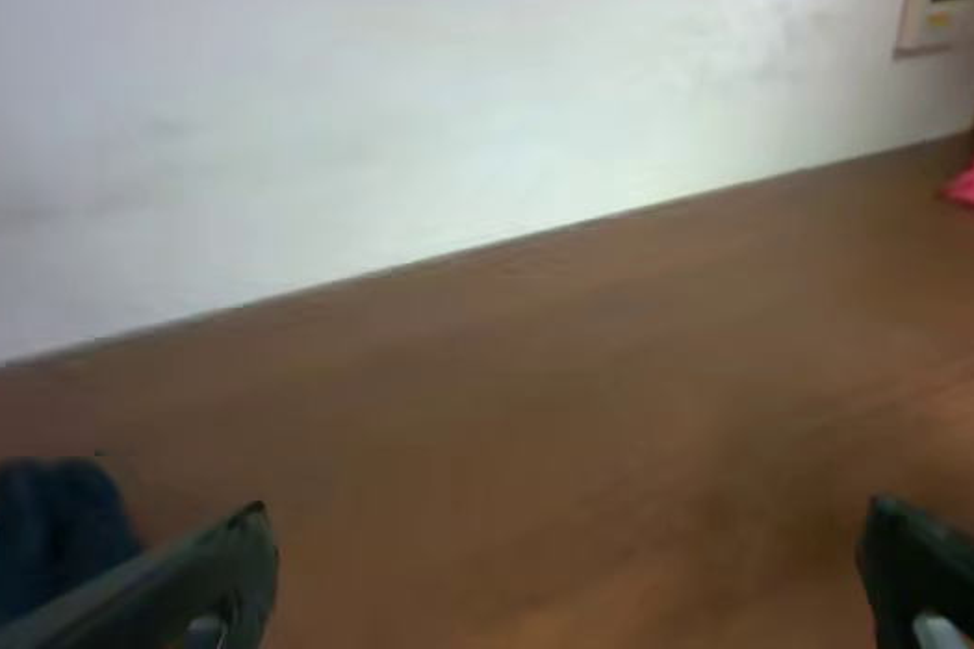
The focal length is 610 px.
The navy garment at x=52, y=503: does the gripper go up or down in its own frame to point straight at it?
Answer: down
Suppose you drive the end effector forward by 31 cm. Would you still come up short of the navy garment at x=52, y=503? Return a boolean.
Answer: false
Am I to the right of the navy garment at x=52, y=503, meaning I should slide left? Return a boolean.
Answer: true
